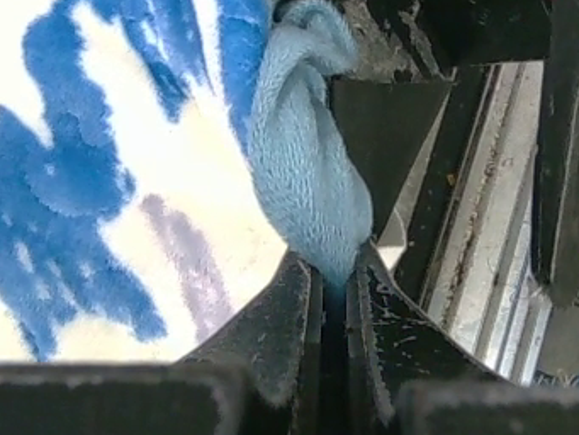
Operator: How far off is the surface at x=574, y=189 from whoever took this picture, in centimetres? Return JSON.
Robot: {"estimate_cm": 12.9}
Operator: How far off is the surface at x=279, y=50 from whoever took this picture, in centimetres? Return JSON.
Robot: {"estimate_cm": 12.9}
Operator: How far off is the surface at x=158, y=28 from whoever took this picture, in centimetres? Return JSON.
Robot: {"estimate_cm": 15.4}
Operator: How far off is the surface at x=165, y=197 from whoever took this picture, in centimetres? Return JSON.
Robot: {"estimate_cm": 15.8}
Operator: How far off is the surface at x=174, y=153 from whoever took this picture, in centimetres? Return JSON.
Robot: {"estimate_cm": 15.5}
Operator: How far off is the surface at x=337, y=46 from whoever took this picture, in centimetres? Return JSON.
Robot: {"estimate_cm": 13.9}
